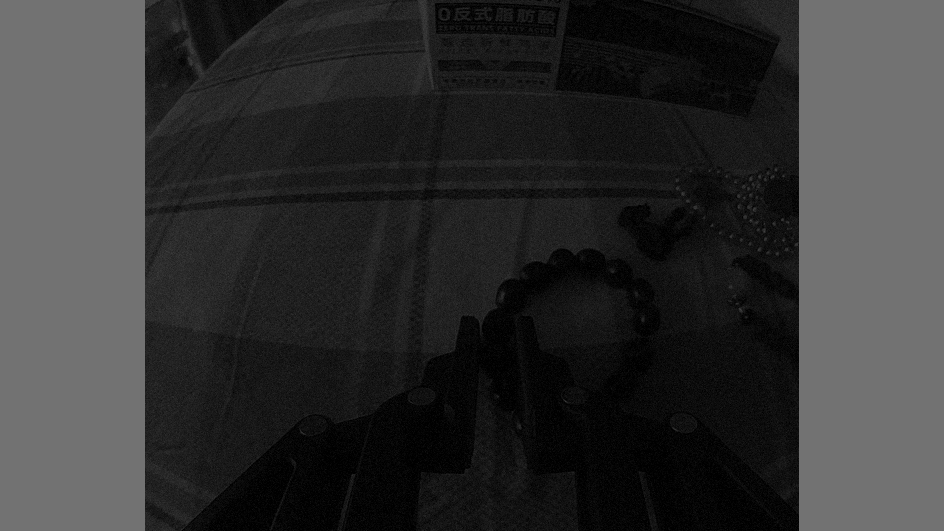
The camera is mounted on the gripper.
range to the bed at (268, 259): 5.8in
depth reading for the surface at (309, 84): 9.2in
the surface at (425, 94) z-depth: 8.6in
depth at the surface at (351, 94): 8.7in
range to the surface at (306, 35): 12.0in
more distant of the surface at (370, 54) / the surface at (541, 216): the surface at (370, 54)
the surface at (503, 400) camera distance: 4.4in
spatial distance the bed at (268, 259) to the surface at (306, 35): 12.2in
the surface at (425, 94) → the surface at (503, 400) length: 7.8in
